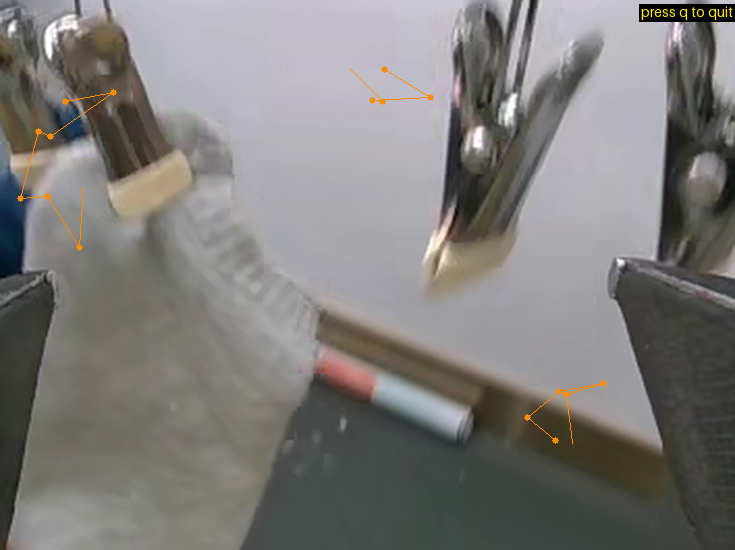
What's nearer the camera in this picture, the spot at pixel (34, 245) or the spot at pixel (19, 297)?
the spot at pixel (19, 297)
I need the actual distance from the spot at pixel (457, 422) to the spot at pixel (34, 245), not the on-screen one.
1125 millimeters
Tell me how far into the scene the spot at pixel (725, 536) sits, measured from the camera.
89 millimeters
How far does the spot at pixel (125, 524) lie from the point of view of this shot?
264 millimeters
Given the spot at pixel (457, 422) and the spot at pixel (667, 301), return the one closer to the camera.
the spot at pixel (667, 301)
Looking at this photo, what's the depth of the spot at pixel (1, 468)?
83 millimeters
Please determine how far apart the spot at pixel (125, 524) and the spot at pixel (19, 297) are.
195 millimeters
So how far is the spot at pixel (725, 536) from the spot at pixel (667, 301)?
25 millimeters
